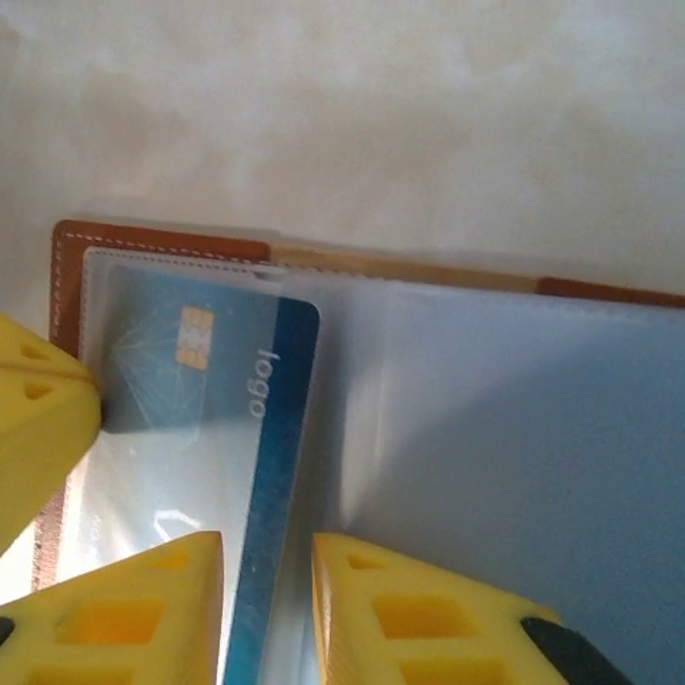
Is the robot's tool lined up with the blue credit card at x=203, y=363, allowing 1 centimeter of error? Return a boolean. False
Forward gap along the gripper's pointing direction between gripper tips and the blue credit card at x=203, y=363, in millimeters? 29 millimeters ahead.
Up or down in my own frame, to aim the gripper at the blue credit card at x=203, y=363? Move up.
